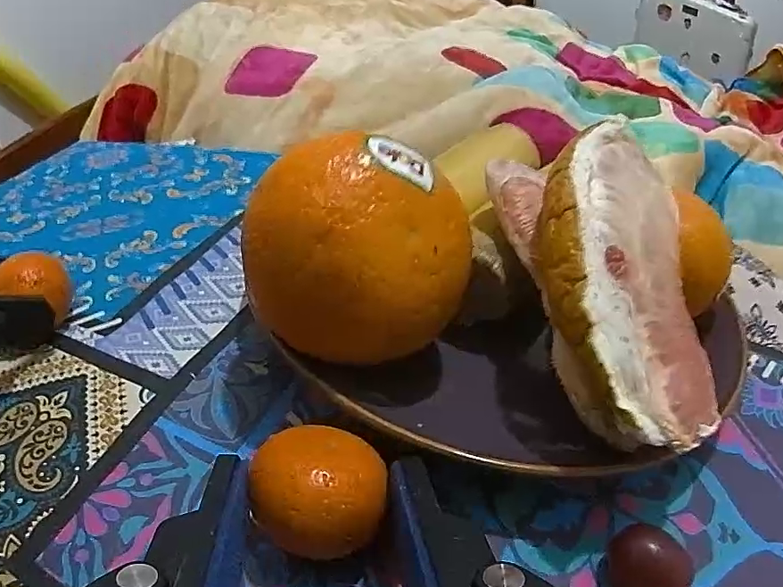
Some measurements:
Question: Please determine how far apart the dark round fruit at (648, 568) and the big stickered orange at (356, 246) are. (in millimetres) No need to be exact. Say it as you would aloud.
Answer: One hundred eleven millimetres.

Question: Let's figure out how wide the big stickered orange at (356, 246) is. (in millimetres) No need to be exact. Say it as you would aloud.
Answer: Sixty-two millimetres.

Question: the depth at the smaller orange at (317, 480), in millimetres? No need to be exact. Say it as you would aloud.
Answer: One hundred fifteen millimetres.

